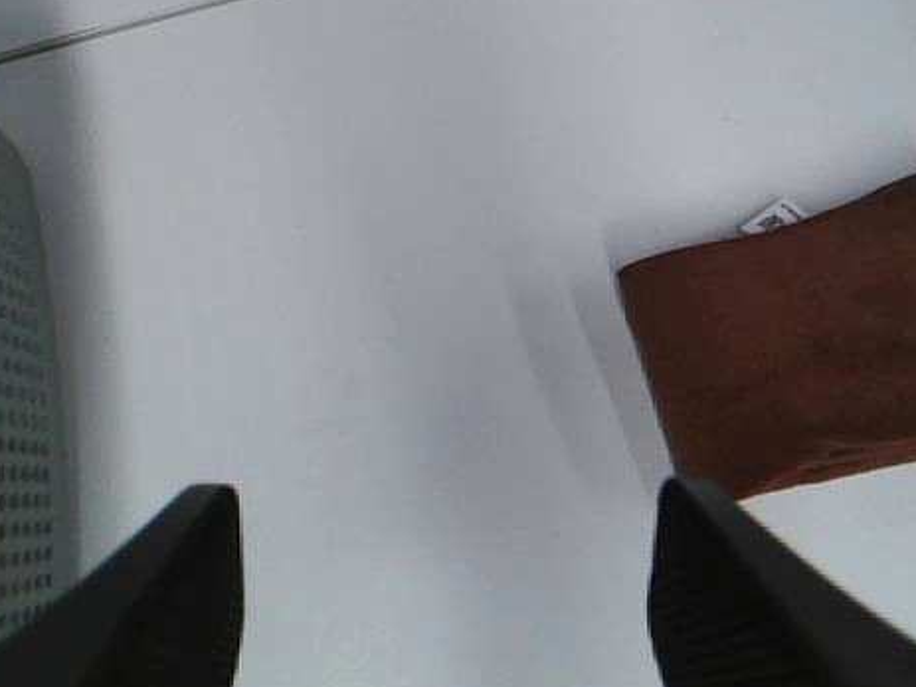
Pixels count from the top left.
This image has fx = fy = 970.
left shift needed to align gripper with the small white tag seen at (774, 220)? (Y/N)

N

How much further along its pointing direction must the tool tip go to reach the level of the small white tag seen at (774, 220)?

Estimated 325 mm.

